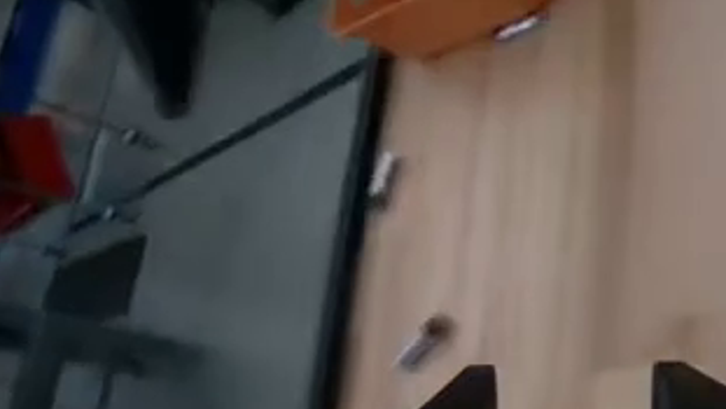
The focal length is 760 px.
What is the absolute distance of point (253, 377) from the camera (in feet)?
8.200

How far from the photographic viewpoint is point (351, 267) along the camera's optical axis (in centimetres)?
64.1

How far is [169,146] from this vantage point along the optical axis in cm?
390.1

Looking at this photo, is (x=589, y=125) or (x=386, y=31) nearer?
(x=589, y=125)

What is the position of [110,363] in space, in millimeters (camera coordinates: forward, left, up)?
(3009, 934, -606)

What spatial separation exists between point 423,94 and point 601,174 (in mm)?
229

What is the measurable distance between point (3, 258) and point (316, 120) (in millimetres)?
2225

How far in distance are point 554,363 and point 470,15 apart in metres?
0.274

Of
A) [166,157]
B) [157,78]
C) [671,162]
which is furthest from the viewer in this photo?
[166,157]

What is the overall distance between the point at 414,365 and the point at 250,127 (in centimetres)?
270.2

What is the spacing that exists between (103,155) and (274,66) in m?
1.335

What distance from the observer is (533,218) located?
1.609ft

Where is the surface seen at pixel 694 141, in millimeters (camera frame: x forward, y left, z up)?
(403, -185, 36)

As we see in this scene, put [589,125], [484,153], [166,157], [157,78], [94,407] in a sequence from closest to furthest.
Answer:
[157,78], [589,125], [484,153], [94,407], [166,157]

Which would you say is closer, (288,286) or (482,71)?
(482,71)

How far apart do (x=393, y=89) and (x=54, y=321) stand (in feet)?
7.425

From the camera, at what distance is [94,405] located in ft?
9.914

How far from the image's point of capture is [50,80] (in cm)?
415.5

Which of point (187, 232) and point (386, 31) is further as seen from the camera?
point (187, 232)

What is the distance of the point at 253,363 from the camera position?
8.297 feet

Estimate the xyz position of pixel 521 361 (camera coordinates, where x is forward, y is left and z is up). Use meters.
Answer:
(0.455, -0.098, -0.097)

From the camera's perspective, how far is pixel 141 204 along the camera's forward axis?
12.953ft

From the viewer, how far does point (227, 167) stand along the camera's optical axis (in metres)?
3.226
